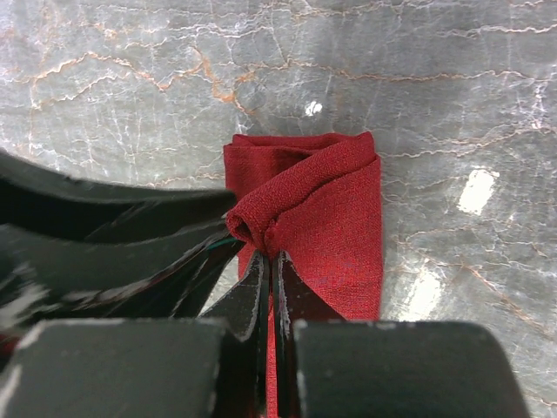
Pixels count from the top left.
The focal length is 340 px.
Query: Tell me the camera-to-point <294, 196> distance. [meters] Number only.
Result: 0.138
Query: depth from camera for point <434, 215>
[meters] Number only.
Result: 0.171
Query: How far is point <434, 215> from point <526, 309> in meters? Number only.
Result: 0.063
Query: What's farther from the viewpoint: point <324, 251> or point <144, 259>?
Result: point <324, 251>
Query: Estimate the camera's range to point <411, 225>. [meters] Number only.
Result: 0.177
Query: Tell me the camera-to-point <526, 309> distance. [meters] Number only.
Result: 0.165
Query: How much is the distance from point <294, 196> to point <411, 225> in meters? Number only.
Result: 0.076
